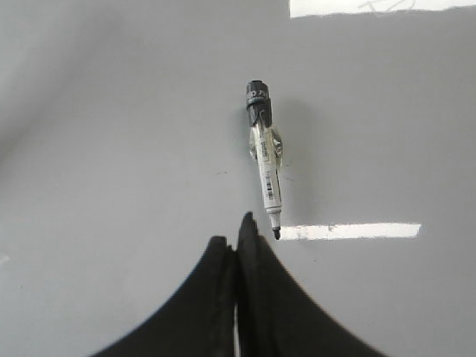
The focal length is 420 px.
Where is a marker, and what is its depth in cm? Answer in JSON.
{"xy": [259, 103], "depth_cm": 35.5}
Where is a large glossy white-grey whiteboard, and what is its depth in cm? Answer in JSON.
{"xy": [111, 162], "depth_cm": 38.1}
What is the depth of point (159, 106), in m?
0.392
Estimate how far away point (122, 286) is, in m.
0.355
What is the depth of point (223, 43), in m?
0.405
